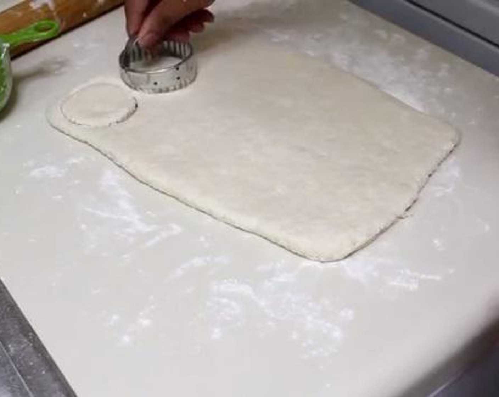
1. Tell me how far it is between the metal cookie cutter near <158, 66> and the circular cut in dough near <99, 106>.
roughly 79 mm
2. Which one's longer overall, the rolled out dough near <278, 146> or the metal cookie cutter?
The rolled out dough, I'd say.
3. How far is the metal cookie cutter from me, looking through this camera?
The depth is 1231 mm.
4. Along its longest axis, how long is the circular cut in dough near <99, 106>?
It comes to about 70 mm.
